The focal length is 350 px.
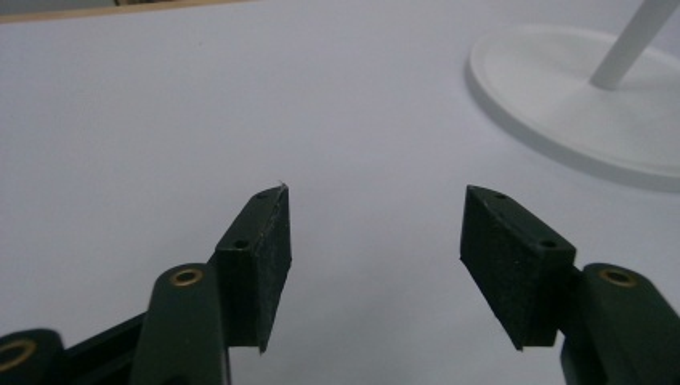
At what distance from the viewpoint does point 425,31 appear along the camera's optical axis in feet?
1.11

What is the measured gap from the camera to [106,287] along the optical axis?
0.15m

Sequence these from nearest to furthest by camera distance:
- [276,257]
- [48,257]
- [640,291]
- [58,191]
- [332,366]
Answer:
[640,291] → [276,257] → [332,366] → [48,257] → [58,191]

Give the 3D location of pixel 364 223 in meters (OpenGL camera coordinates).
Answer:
(0.013, -0.016, -0.180)

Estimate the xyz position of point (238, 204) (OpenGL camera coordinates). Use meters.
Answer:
(-0.054, -0.006, -0.183)

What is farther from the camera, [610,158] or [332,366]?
[610,158]

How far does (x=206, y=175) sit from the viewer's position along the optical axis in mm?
196

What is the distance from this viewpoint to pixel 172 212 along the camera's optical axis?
0.581 feet

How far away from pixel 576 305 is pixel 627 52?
27.5 cm

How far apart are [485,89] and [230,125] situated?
0.597 ft

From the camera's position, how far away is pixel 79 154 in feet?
0.66

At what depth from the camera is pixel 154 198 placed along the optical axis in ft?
0.60

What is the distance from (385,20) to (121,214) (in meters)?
0.30

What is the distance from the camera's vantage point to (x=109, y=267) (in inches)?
6.11

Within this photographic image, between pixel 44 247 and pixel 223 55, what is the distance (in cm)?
19.2

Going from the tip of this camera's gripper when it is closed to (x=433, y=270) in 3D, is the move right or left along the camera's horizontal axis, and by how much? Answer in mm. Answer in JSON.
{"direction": "right", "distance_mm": 35}

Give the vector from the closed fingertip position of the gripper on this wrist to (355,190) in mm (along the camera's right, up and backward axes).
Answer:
(-1, 9, -81)

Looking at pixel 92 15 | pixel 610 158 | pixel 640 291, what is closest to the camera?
pixel 640 291

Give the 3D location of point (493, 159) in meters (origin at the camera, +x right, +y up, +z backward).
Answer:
(0.097, 0.021, -0.219)

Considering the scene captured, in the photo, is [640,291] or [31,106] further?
[31,106]

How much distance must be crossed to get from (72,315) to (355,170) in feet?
0.48

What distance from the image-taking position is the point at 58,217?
17.1 cm

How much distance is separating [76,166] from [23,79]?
0.12 metres

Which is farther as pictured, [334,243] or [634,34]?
[634,34]

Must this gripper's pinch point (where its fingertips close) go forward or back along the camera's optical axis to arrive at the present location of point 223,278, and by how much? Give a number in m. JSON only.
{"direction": "back", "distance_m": 0.042}

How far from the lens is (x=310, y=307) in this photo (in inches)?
5.86

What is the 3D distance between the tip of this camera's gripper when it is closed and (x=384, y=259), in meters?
0.06
